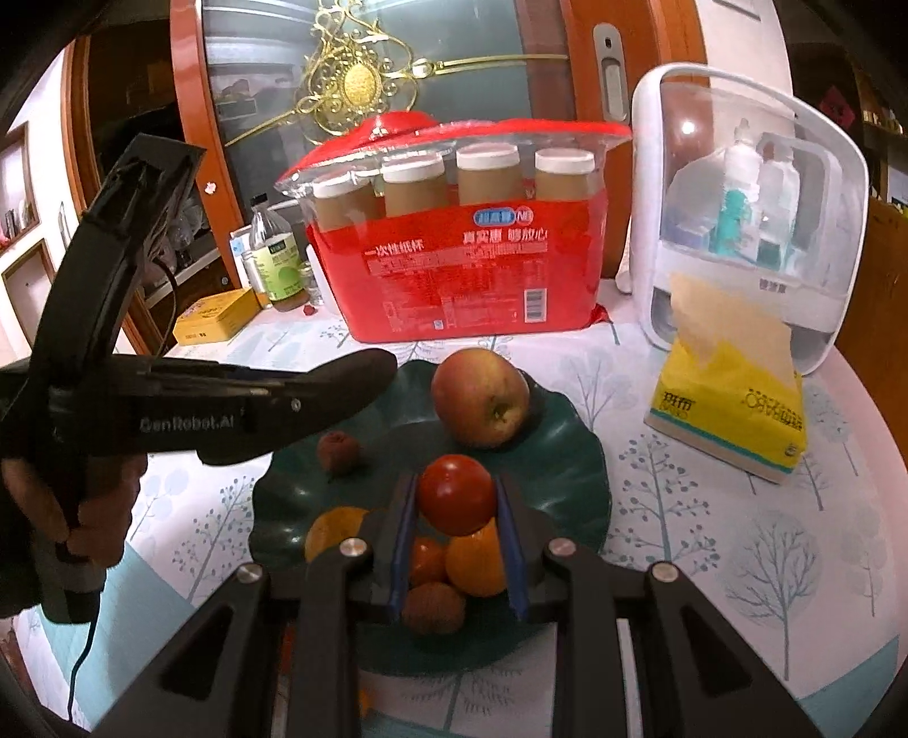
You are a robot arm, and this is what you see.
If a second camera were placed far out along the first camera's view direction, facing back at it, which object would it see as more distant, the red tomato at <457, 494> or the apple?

the red tomato

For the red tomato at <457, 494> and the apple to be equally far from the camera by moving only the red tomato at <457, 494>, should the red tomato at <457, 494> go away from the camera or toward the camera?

away from the camera

